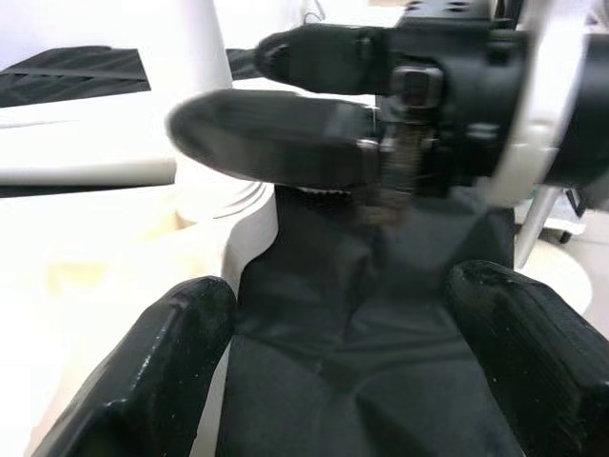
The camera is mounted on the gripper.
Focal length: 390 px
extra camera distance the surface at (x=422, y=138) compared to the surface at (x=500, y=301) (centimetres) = 3
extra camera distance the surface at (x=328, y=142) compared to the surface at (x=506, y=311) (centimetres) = 4
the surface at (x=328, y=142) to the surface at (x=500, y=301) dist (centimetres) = 6
